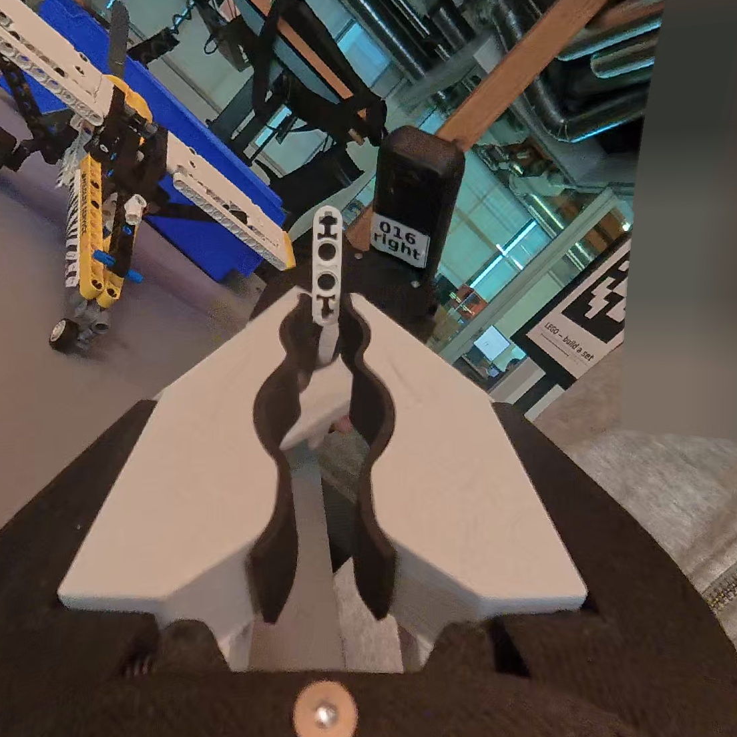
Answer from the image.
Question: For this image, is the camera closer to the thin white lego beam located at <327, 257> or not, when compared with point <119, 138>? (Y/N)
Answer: Y.

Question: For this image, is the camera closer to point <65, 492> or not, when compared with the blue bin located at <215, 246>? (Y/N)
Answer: Y.

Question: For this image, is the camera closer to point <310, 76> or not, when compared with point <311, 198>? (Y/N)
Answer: Y.

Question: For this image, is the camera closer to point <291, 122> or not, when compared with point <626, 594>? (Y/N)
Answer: N.

